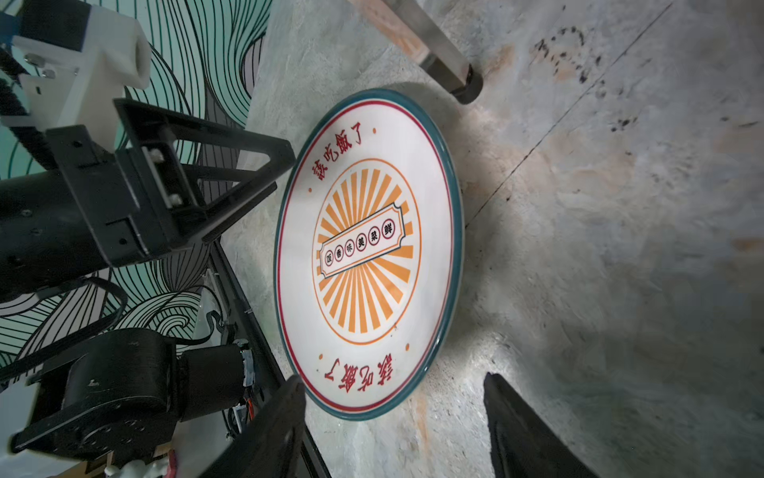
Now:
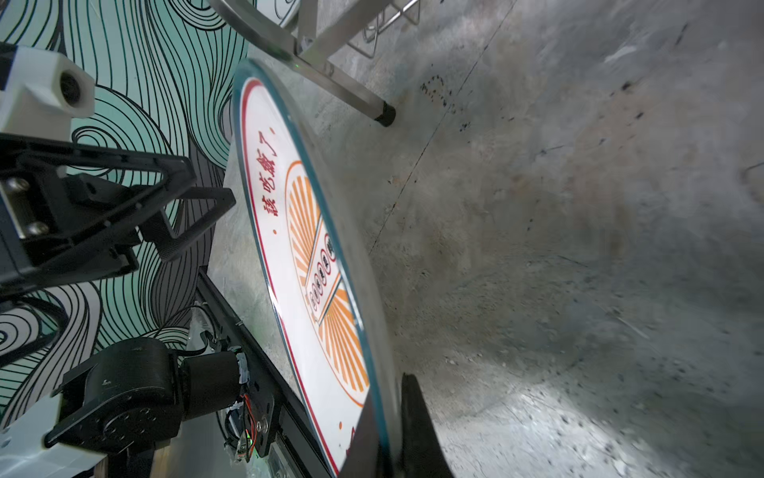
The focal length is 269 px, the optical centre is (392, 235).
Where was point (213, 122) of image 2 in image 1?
[233, 69]
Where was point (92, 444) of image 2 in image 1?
[67, 451]
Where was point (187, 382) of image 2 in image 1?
[184, 383]
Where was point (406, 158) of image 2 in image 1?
[495, 159]
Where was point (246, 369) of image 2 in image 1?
[252, 371]
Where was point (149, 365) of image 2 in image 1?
[139, 365]
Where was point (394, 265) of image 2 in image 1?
[456, 316]
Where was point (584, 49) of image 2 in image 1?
out of view
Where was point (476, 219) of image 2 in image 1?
[629, 294]
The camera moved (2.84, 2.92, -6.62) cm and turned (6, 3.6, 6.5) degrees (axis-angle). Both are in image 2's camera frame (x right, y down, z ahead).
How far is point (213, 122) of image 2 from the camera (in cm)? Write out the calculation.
Same point in image 1: (233, 69)
Lens distortion: small, but non-square pixels can throw off triangulation
Depth by eye ≈ 53.0 cm
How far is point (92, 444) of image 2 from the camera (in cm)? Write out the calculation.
Same point in image 1: (67, 451)
Lens distortion: small, but non-square pixels can throw off triangulation
Depth by eye ≈ 22.9 cm
